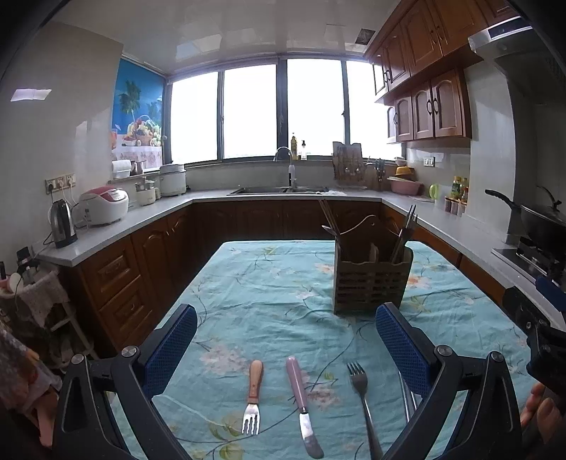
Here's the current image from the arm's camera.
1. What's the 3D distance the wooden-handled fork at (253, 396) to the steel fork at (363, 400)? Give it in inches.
5.4
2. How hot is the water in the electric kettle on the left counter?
I can't tell from the photo how hot any water in the kettle is.
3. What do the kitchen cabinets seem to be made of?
Dark brown wood
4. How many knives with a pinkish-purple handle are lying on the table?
There is one knife with a pinkish-purple handle on the table.
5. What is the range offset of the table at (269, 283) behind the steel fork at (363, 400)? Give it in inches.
12.3
